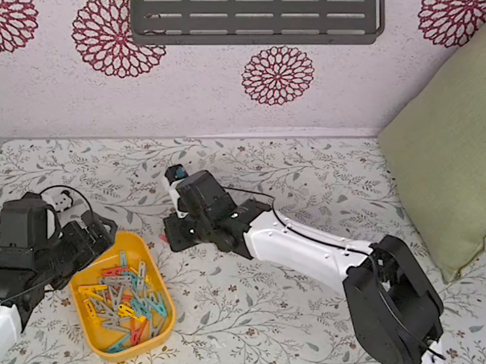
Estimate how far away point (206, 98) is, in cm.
120.4
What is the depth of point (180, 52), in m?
1.101
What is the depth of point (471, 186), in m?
0.907
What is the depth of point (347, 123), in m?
1.263
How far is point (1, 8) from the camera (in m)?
1.004
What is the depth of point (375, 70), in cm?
114.7
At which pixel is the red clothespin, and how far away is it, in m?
(138, 329), 0.913 m
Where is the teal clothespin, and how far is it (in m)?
(141, 301), 0.940 m
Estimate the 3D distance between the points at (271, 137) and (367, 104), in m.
0.249
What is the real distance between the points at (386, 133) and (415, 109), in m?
0.095
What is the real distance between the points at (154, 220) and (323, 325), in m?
0.415
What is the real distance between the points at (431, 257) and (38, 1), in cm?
96.9
